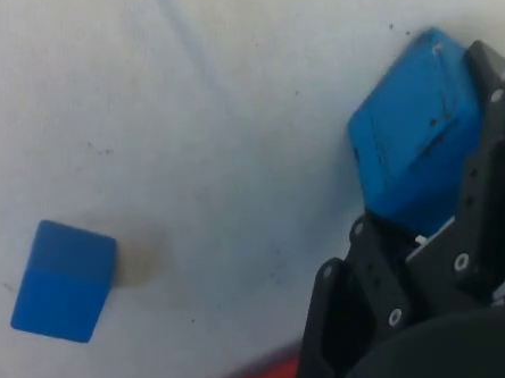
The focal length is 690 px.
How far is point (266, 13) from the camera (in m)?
0.228
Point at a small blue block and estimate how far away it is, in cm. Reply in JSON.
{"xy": [65, 279], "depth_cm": 24.0}
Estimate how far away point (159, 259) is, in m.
0.276
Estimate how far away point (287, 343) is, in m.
0.317
